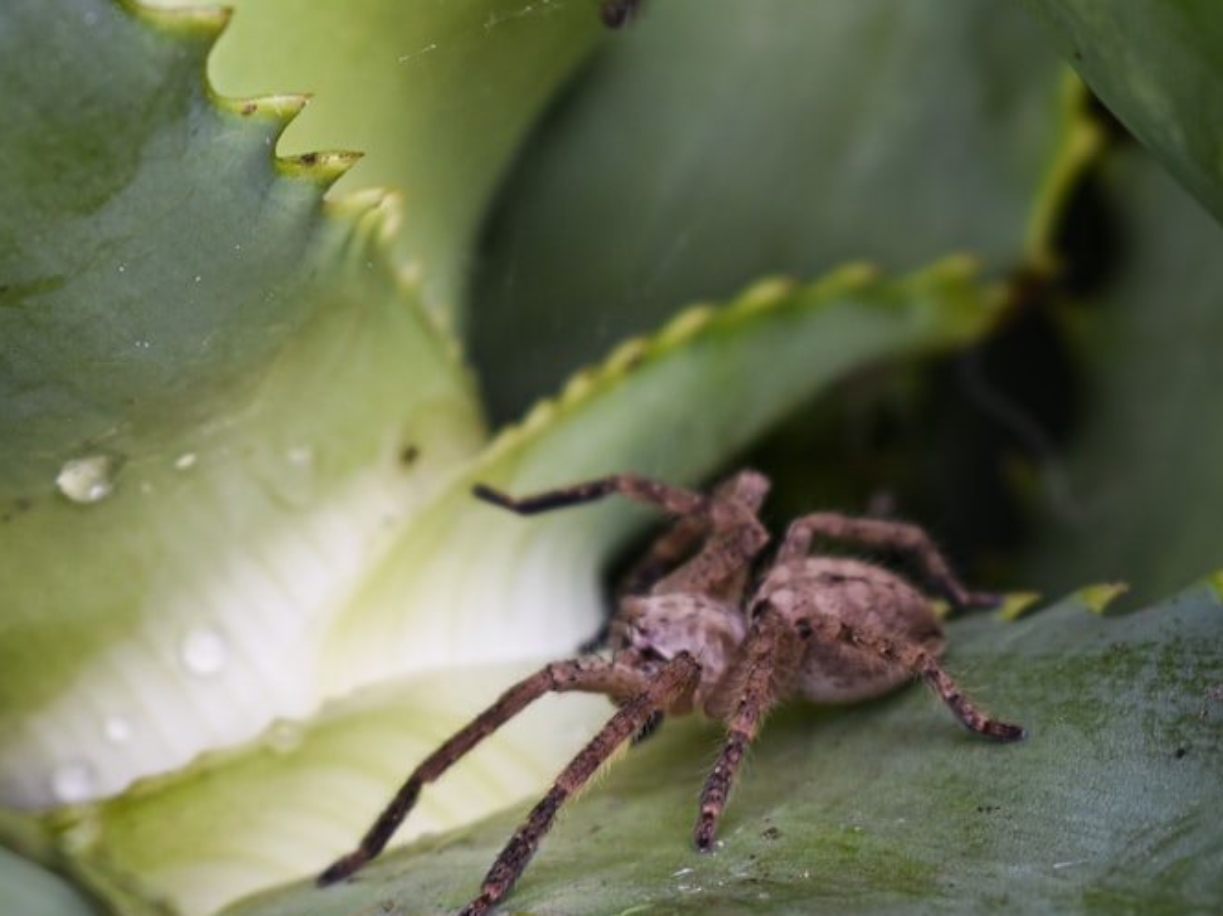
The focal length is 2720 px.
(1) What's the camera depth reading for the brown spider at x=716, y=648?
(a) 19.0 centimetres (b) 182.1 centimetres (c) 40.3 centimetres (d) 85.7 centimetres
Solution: a
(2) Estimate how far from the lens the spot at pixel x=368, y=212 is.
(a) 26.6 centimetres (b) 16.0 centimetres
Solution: b
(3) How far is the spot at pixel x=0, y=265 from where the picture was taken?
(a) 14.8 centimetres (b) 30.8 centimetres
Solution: a
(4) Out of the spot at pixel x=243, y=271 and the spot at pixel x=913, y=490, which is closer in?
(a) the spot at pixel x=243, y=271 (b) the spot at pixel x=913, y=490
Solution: a
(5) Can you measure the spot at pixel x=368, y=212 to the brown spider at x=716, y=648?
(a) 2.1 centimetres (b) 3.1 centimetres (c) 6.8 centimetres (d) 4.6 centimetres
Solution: d
